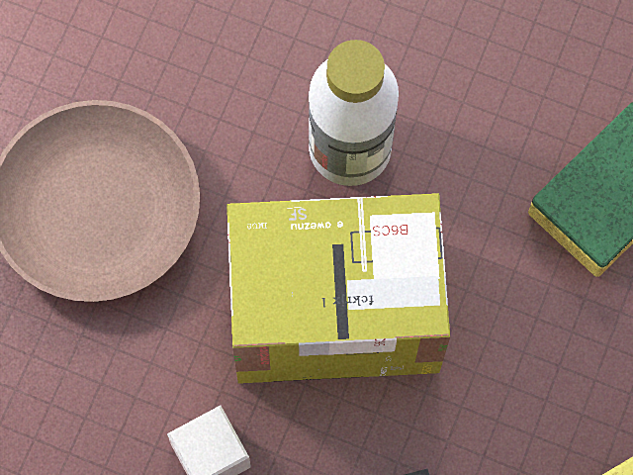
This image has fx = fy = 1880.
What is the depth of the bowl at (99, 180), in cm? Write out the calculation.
Real size: about 11.8 cm
Edges: (99, 100), (99, 300)
Size in pixels = 300 - 100 = 200 px
Depth = focal length * real size / size in pixels = 1880 * 11.8 / 200 = 110.9 cm
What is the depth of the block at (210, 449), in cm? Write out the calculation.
Real size: about 3.3 cm
Edges: (182, 465), (236, 435)
Size in pixels = sqrt((236 - 182)^2 + (465 - 435)^2) = 62 px
Depth = focal length * real size / size in pixels = 1880 * 3.3 / 62 = 100.1 cm
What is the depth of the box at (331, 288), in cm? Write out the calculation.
Real size: about 11.1 cm
Edges: (231, 293), (445, 283)
Size in pixels = sqrt((445 - 231)^2 + (293 - 283)^2) = 214 px
Depth = focal length * real size / size in pixels = 1880 * 11.1 / 214 = 97.5 cm
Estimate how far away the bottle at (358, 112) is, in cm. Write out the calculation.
Real size: about 4.7 cm
Edges: (309, 109), (396, 115)
Size in pixels = sqrt((396 - 309)^2 + (115 - 109)^2) = 87 px
Depth = focal length * real size / size in pixels = 1880 * 4.7 / 87 = 101.6 cm
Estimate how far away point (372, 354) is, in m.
0.998
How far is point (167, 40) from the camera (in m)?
1.107
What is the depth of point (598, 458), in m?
1.035
